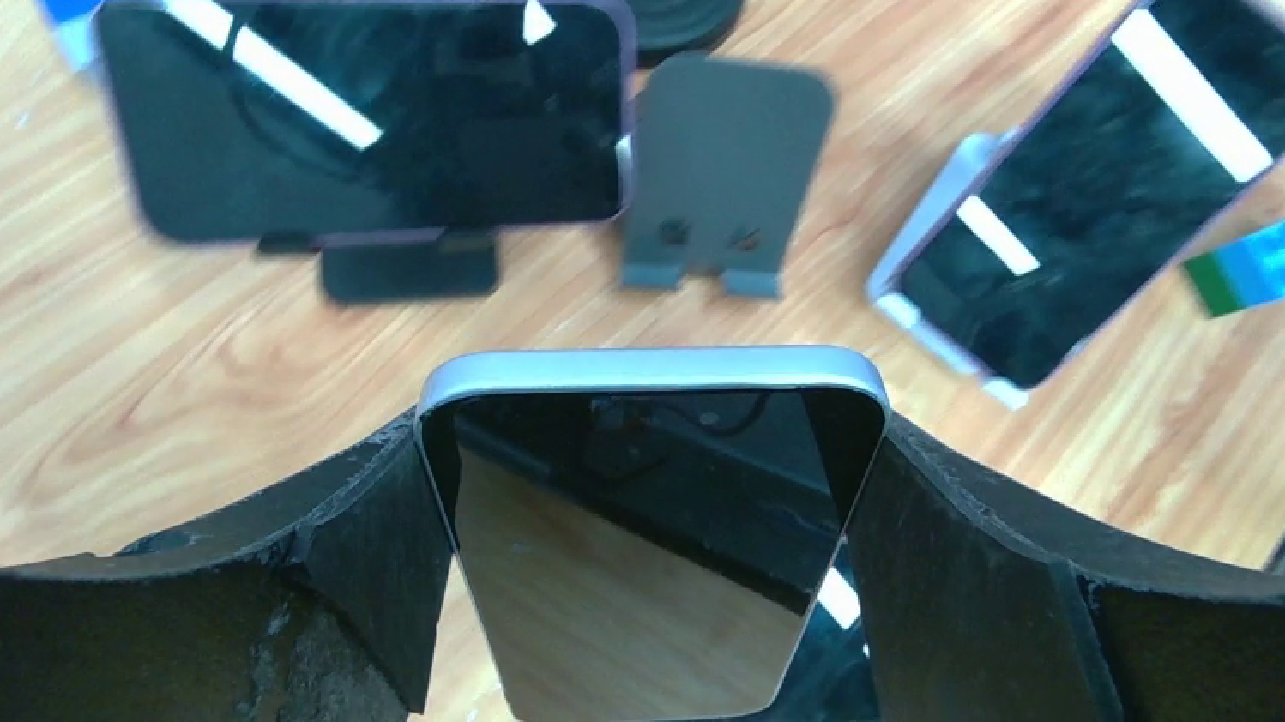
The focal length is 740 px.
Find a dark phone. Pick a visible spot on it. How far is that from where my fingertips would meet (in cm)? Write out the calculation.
Where the fingertips would meet: at (656, 404), depth ≈ 14.9 cm
Dark phone: at (1203, 88), depth ≈ 24.2 cm
Forward = object depth − fingertip depth = 24.2 − 14.9 = 9.3 cm
Right of the fingertips ≈ 18.0 cm
Down from the fingertips ≈ -9.3 cm
Straight-line distance = √(forward² + right² + down²) = √(9.3² + 18.0² + (-9.3)²) = 22.3 cm
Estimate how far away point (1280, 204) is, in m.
0.395
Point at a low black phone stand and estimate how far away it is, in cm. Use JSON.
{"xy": [733, 114], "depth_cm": 25.9}
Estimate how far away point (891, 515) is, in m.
0.114
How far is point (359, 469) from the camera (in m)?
0.100
